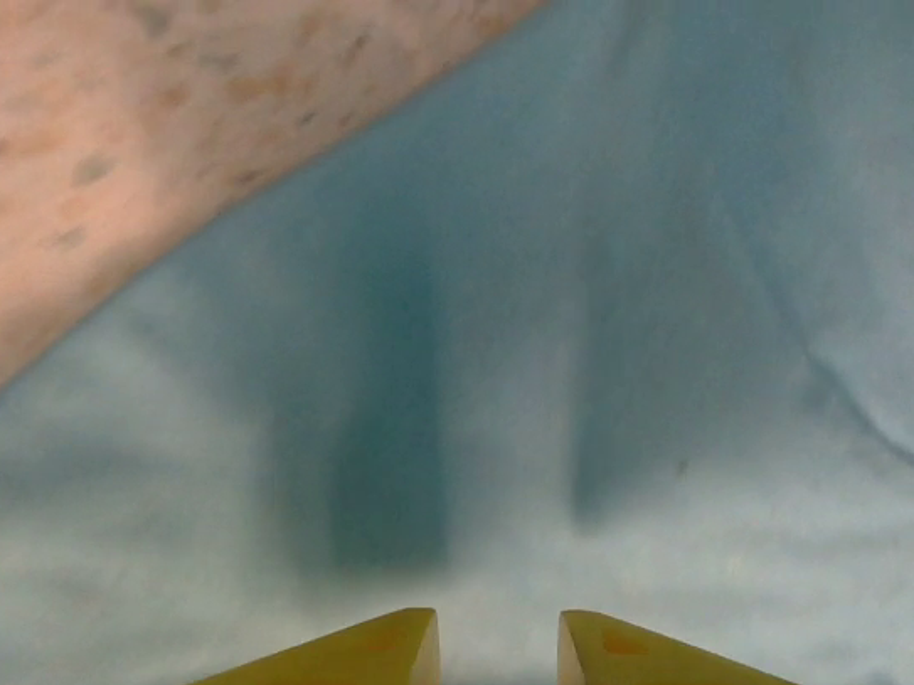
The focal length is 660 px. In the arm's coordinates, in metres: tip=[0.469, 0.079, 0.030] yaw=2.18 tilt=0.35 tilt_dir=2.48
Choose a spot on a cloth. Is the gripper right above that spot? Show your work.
Cloth: pixel (642, 332)
Where the gripper would land: (467, 577)
Gap right in the image: about 0.028 m
Gap up in the image: about 0.040 m
Image right, in the arm's axes = (cos(yaw), sin(yaw)) = (cos(2.18), sin(2.18)) = (-0.572, 0.820)
Image up, in the arm's axes = (-sin(yaw), cos(yaw)) = (-0.820, -0.572)
Move = gap right * image right + gap up * image up = 0.028 * (-0.572, 0.820) + 0.040 * (-0.820, -0.572) = (-0.049, 0.000) m
Target = tip + move = (0.469, 0.079) + (-0.049, 0.000) = (0.420, 0.079) m
Distance to move = sqrt((-0.049)^2 + 0.000^2) = 0.049 m
Lined up (within 0.02 m)? 0.049 >= 0.02, so no
